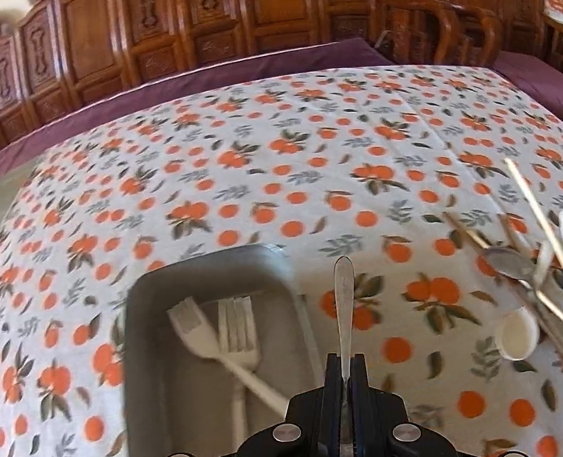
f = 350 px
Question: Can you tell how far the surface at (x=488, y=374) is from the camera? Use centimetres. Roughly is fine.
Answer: That's 20 cm.

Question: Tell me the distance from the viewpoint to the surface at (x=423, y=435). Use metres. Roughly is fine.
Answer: Roughly 0.07 m.

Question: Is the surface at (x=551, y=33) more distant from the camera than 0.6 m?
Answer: Yes.

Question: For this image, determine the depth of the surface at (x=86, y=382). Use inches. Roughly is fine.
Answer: Somewhere near 10 in.

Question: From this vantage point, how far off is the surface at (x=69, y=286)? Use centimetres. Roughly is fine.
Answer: 32 cm, roughly.

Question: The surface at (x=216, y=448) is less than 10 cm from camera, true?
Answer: No.

